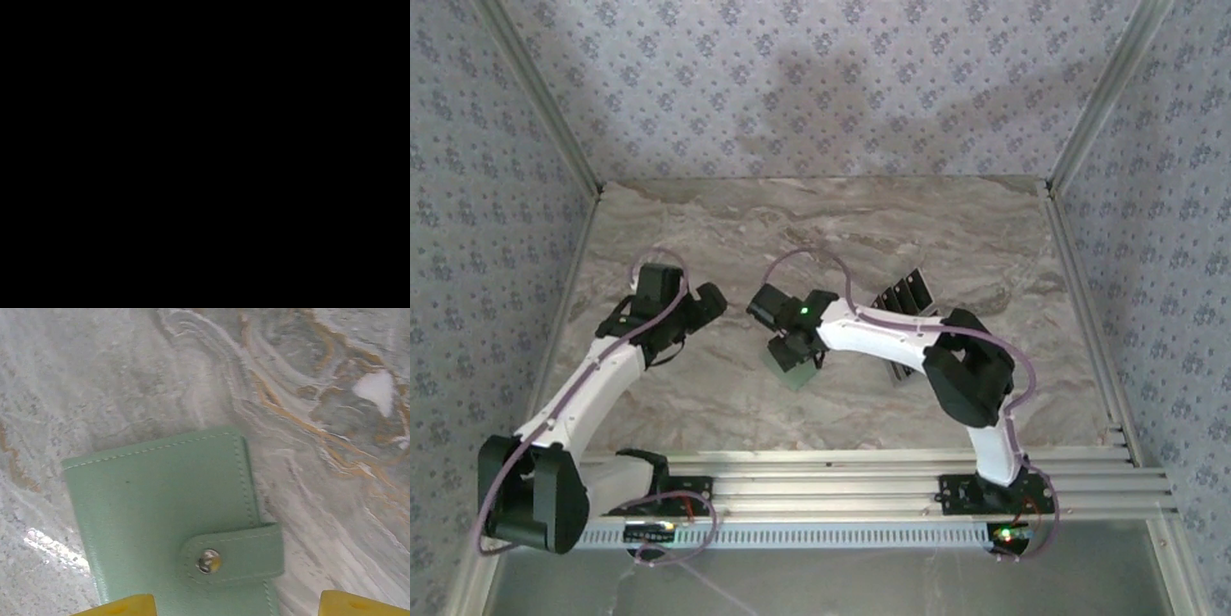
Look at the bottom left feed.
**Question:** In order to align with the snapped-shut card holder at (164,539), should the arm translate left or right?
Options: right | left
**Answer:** left

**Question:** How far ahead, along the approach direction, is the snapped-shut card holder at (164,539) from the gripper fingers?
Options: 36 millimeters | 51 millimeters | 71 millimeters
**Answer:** 36 millimeters

